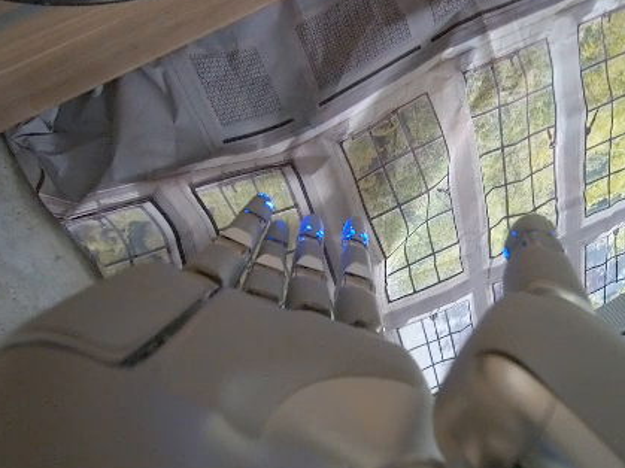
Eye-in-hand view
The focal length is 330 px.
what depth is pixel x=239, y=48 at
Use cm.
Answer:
Close to 55.2 centimeters.
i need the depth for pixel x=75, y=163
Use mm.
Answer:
I'd say 563 millimeters.
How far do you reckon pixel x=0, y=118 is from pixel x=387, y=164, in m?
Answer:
It's about 0.552 meters.
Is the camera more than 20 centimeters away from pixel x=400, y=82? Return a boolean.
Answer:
True
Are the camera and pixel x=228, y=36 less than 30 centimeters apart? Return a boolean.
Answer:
False
